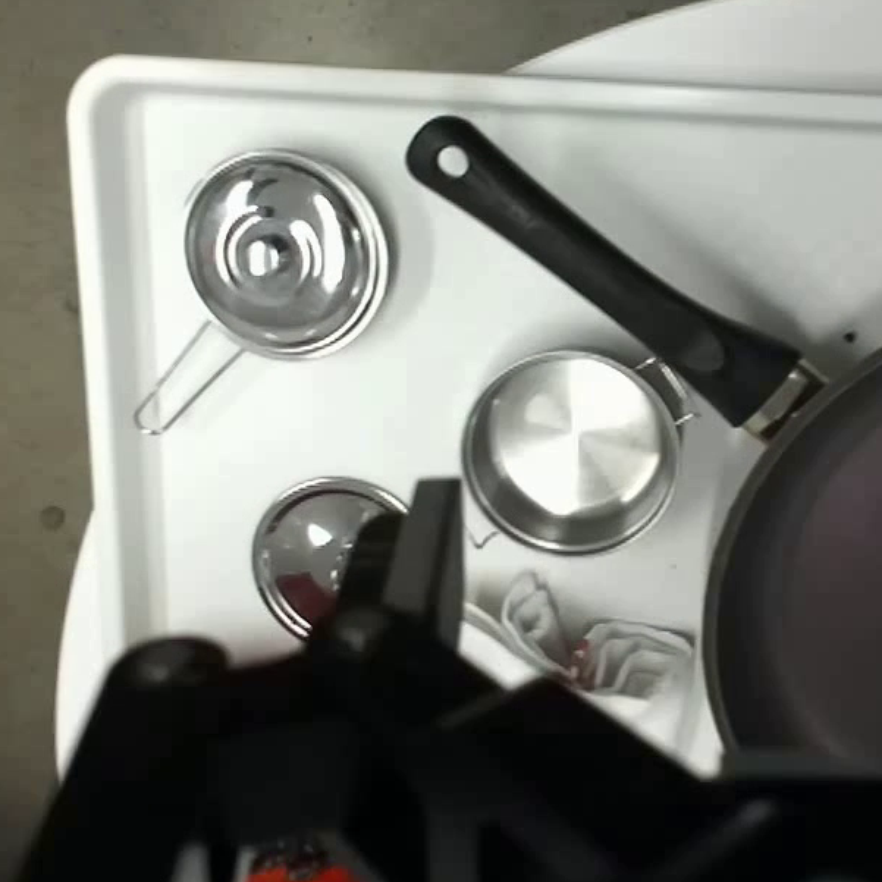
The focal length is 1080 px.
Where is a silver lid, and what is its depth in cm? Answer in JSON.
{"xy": [289, 256], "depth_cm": 49.4}
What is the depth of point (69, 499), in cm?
145.1
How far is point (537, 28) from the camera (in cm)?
120.4
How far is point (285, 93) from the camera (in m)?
0.502
